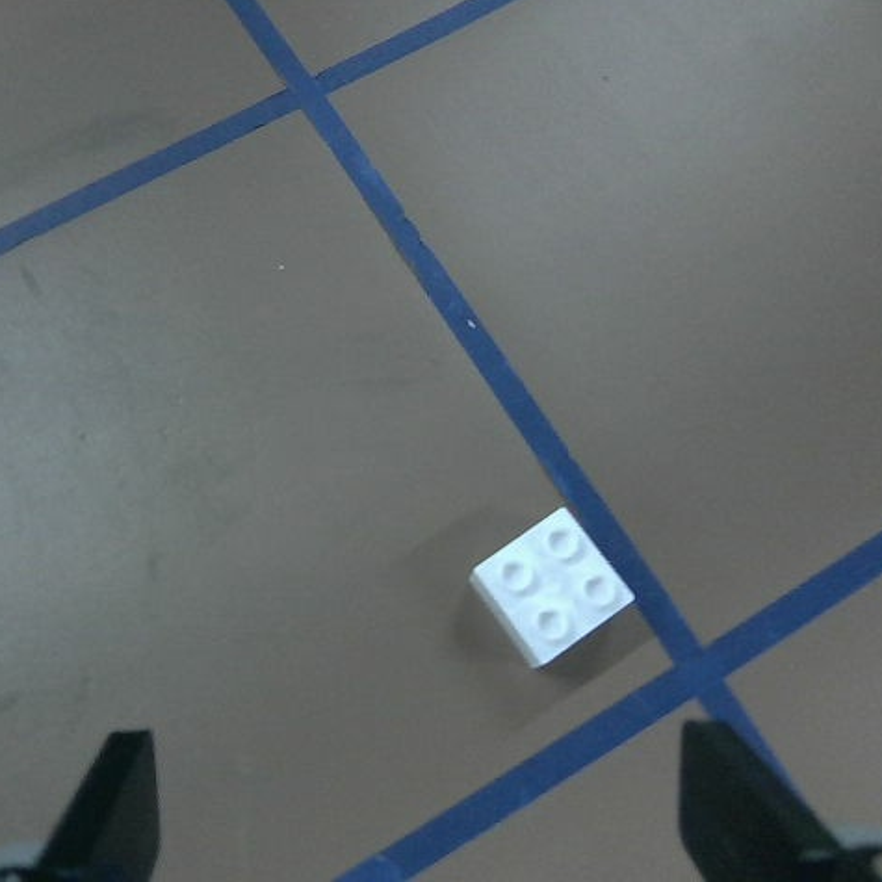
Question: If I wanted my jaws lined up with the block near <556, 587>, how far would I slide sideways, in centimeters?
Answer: My estimate is 4.5 centimeters right.

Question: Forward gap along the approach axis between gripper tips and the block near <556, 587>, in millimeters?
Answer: Around 79 millimeters to go.

